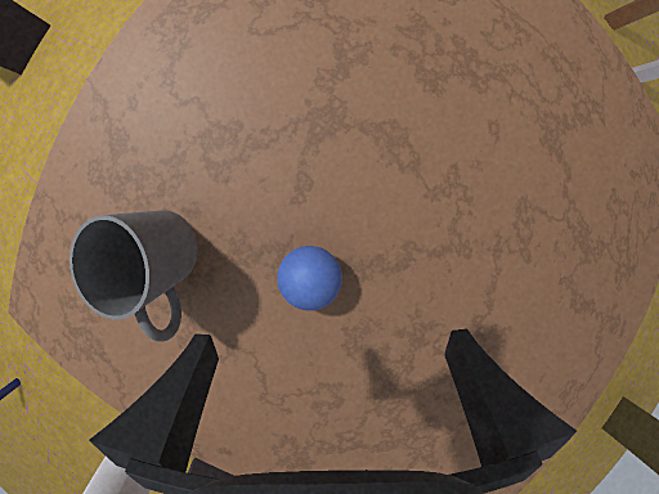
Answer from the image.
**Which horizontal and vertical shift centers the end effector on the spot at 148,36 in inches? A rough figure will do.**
left 8in and up 8in

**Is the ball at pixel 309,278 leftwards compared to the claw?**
yes

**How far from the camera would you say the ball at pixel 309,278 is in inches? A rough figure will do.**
about 9in

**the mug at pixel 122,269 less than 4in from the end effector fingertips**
no

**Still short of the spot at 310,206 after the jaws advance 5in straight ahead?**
yes

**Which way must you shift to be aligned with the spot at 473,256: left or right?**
right

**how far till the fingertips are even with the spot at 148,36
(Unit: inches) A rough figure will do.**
about 9in

